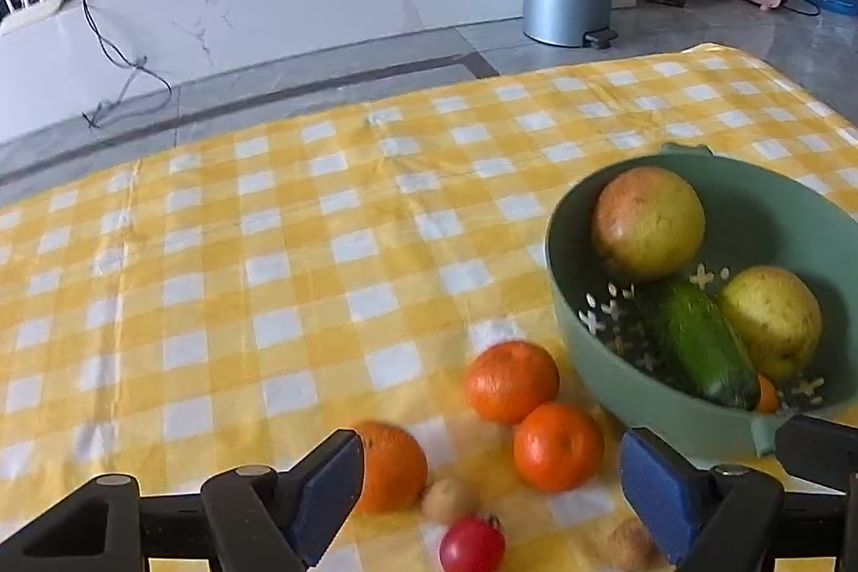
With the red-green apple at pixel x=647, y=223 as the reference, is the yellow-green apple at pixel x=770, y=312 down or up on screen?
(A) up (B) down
B
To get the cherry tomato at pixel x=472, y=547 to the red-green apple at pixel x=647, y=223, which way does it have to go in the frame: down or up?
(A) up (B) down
A
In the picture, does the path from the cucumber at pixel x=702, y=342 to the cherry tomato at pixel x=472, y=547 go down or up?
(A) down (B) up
A
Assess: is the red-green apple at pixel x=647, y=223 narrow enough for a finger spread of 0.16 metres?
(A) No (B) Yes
B
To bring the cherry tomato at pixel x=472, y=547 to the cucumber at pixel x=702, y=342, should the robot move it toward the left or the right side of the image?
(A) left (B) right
B
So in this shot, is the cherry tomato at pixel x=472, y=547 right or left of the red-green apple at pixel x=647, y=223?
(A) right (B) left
B
